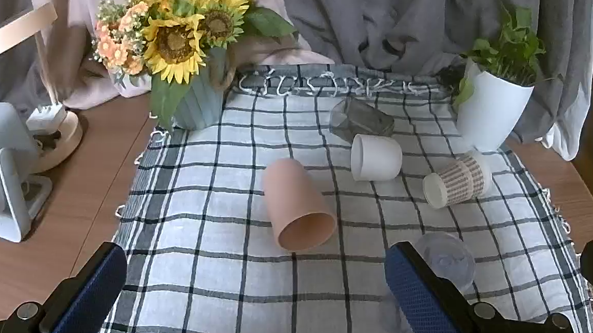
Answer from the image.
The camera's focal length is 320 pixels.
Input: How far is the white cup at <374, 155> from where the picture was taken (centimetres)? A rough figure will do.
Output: Around 43 cm.
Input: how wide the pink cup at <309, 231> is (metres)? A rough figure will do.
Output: Around 0.07 m.
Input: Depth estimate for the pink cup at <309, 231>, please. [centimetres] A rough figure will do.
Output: Around 39 cm.
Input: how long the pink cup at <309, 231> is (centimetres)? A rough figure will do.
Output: Around 12 cm.
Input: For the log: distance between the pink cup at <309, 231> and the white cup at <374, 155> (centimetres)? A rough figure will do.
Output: Around 14 cm.
